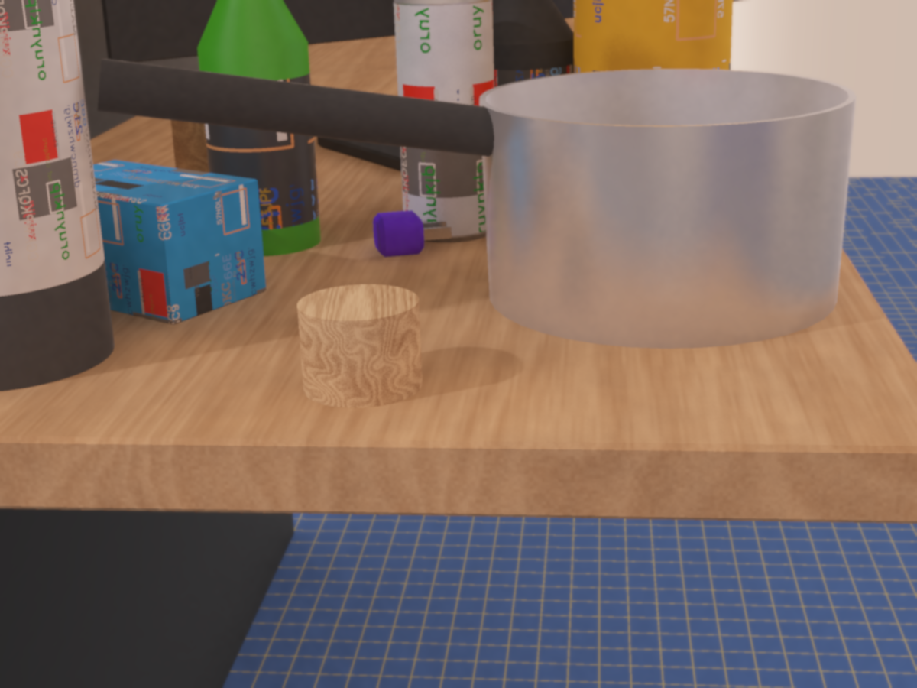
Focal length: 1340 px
Query: narrower than 0.07 m, the cylinder at column 360, row 345? Yes or no?
Result: yes
Query: Range to the cylinder at column 360, row 345?
Result: around 0.509 m
